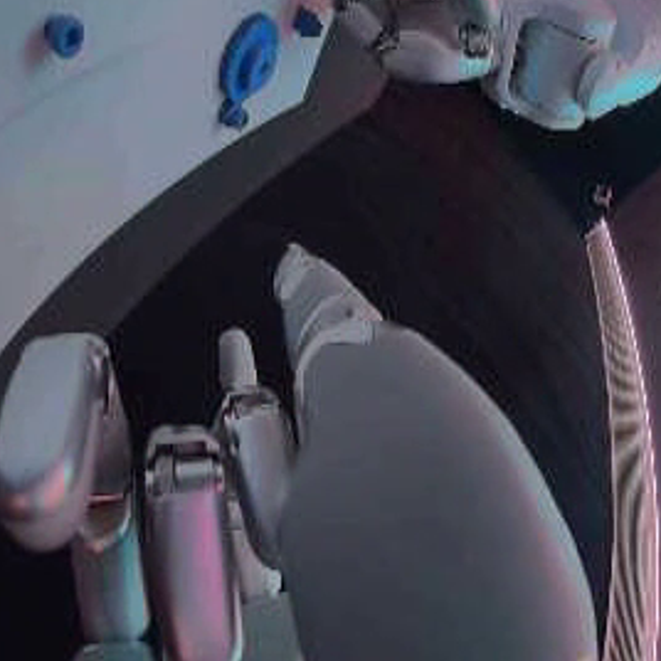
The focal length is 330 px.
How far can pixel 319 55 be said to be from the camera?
1.180 feet

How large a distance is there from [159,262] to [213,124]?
0.424 ft

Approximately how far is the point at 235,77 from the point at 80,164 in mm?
131

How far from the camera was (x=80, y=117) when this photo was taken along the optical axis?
13.6 centimetres

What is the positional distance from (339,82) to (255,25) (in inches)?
11.93

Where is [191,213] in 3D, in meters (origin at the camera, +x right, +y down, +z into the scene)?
(-0.146, -0.103, 0.331)

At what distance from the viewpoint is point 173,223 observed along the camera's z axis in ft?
1.01

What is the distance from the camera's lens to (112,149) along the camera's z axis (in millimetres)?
174

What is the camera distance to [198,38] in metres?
0.18

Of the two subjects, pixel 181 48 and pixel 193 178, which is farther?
pixel 193 178

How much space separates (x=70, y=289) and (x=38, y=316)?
3.1cm

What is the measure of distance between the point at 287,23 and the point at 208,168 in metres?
0.14

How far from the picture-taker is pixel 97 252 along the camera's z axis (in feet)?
0.71

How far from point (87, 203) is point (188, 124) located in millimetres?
94

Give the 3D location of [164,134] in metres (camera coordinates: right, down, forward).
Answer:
(-0.119, -0.118, 0.213)

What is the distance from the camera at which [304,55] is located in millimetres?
327

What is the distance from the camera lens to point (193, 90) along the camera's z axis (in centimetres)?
21.3

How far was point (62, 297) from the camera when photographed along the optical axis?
7.87 inches

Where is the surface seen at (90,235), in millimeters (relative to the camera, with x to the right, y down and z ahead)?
(-166, -59, 196)
